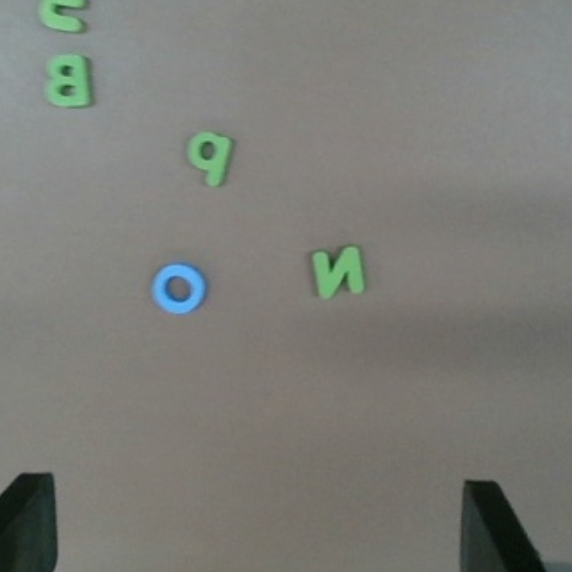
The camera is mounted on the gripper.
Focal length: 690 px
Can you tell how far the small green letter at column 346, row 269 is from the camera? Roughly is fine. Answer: around 46 cm
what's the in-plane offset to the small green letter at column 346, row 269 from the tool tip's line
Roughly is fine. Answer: 4 cm right / 2 cm up
